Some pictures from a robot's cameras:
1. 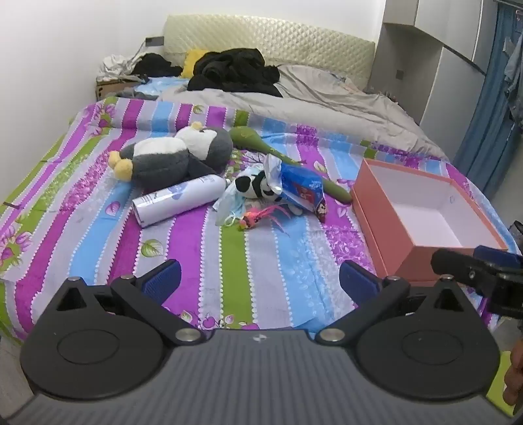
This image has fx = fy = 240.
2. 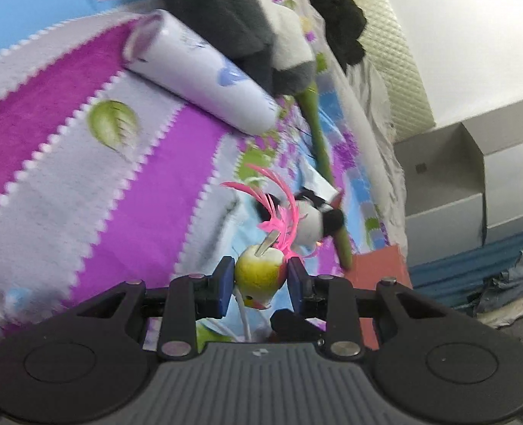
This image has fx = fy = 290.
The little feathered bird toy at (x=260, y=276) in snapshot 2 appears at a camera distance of 14.2 cm.
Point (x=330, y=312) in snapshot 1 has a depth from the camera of 35.1 cm.
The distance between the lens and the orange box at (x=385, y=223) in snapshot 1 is 42.1 cm.
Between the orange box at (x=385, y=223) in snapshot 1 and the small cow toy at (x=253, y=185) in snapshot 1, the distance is 28.2 cm.
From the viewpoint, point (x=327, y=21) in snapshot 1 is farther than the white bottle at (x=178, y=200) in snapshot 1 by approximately 114.3 cm.
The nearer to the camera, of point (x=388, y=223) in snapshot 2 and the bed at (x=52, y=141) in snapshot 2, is the bed at (x=52, y=141) in snapshot 2.
